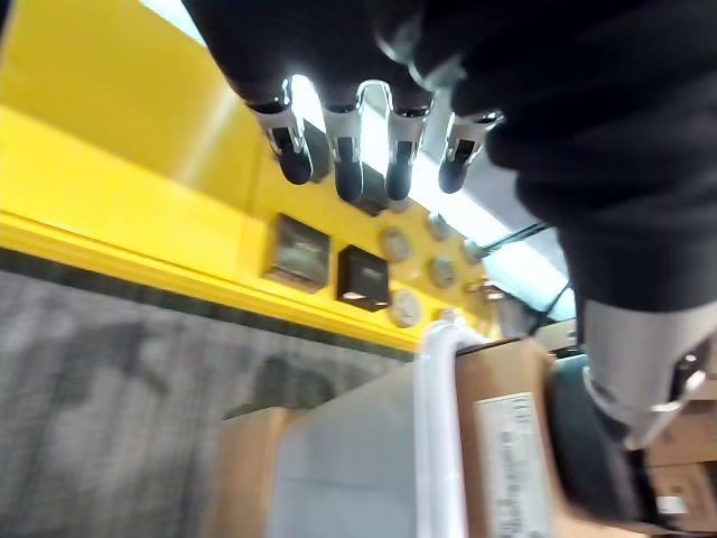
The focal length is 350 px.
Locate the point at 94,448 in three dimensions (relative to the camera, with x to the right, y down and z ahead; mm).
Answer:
(-378, 222, 489)

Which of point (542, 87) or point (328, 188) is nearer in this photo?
point (542, 87)

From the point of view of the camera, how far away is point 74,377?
50.3 centimetres

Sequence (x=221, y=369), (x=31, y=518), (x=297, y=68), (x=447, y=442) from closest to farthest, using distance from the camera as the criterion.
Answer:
(x=297, y=68), (x=447, y=442), (x=31, y=518), (x=221, y=369)

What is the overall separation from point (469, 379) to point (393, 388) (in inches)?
2.92

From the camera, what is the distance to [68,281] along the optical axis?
21.16 inches

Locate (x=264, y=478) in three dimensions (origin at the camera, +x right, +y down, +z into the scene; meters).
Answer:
(-0.130, 0.243, 0.455)

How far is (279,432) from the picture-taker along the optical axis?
0.476 m

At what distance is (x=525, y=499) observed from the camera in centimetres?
25.6

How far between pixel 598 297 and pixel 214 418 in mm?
647

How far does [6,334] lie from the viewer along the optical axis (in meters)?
0.467

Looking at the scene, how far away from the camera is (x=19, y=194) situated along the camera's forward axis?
0.367 m

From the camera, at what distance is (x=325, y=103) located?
91 millimetres

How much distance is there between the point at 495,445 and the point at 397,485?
0.089 metres

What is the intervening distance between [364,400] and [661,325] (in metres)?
0.309

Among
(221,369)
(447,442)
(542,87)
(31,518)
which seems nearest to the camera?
(542,87)

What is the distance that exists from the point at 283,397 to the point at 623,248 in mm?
716

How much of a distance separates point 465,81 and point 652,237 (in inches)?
1.65

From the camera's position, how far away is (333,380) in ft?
2.636

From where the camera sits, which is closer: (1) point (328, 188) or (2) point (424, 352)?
(2) point (424, 352)

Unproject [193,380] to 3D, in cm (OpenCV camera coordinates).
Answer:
(-30.0, 15.8, 61.1)

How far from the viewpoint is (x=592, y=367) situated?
0.138 metres

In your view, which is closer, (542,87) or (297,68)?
(542,87)
